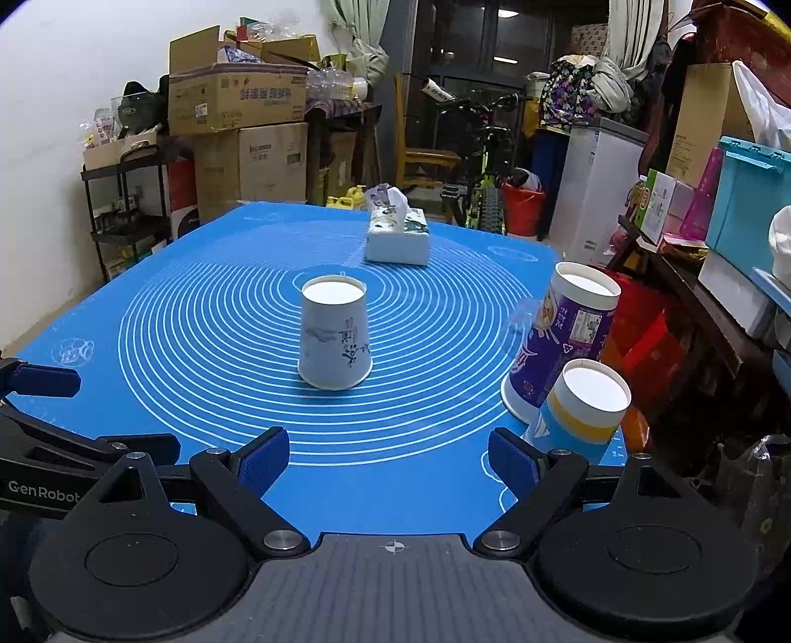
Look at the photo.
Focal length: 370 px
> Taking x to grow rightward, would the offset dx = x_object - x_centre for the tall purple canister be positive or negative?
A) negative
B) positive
B
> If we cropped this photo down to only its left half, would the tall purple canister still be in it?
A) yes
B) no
B
